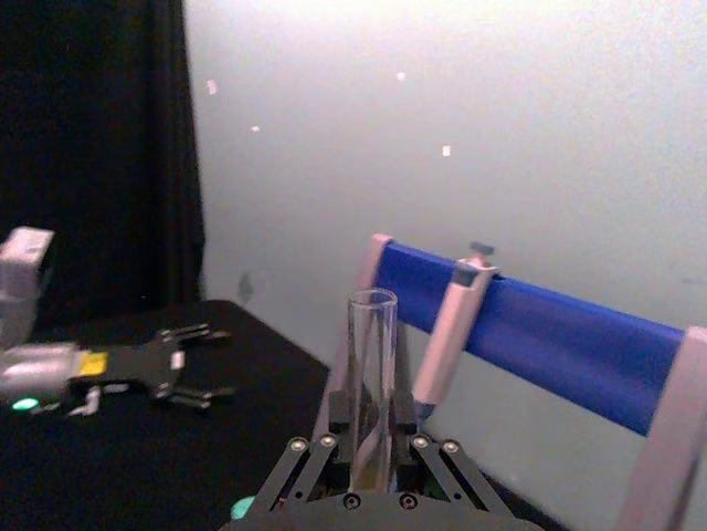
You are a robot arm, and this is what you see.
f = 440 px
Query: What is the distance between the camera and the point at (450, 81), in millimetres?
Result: I'd say 477 millimetres.
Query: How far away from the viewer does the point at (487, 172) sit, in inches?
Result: Estimated at 18.1 inches.
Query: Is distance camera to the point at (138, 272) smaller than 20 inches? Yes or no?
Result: No.
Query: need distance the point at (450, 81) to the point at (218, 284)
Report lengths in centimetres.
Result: Estimated: 73.2 centimetres.
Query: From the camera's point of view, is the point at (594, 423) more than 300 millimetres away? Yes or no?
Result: Yes.
